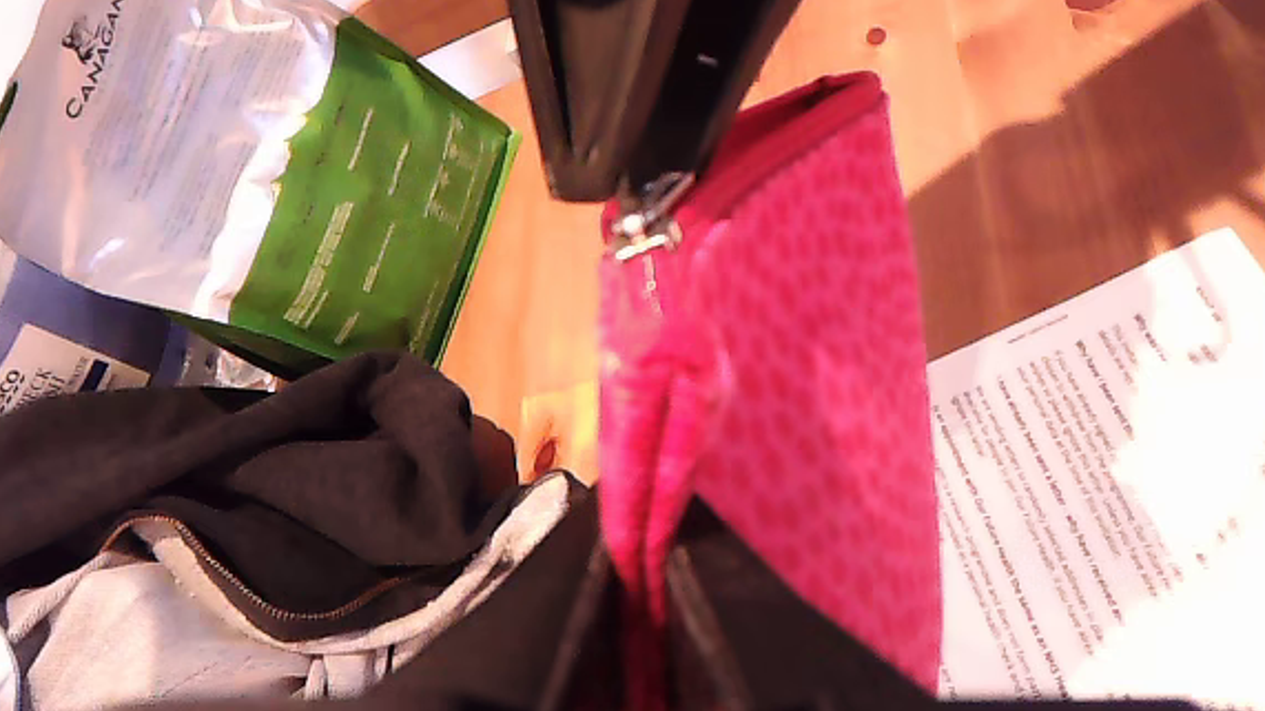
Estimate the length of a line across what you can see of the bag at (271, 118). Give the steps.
Real size: about 24.4 cm
Endpoints: (40, 14), (491, 218)
Size in the image = sqrt((491 - 40)^2 + (218 - 14)^2) = 495 px
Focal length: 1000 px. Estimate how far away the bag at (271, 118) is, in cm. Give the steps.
Depth = focal length * real size / size in the image = 1000 * 24.4 / 495 = 49.3 cm
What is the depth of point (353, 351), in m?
0.503
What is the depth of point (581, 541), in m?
0.108
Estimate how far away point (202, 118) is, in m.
0.468
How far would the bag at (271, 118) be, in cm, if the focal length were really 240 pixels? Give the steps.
Depth = focal length * real size / size in the image = 240 * 24.4 / 495 = 11.8 cm
